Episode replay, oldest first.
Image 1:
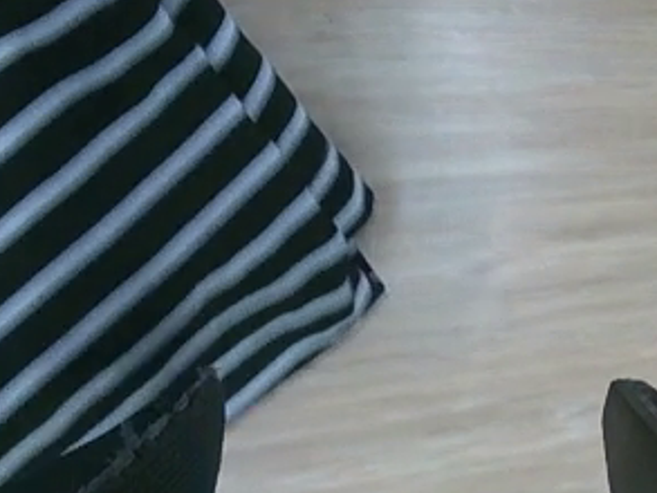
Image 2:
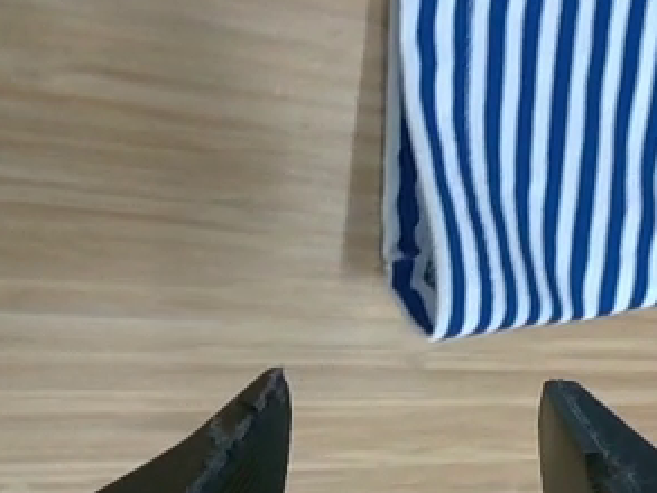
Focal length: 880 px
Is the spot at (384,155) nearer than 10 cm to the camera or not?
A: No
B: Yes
A
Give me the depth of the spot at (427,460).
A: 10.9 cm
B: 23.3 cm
B
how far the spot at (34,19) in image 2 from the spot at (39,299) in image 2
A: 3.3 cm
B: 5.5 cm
B
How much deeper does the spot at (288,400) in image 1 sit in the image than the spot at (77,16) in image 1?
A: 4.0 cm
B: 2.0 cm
A
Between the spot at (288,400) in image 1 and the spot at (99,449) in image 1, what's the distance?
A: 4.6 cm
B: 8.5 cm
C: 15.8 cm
B
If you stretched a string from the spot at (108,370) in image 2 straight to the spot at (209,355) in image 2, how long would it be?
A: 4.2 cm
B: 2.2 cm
B
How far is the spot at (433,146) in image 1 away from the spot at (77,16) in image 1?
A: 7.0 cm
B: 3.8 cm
A
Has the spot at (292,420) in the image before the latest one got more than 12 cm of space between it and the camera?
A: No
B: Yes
B
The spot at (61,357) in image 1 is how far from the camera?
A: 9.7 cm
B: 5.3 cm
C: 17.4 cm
C
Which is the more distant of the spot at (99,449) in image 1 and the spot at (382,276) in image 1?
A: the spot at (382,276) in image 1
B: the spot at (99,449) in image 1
A
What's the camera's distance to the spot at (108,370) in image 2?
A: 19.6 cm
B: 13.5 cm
A
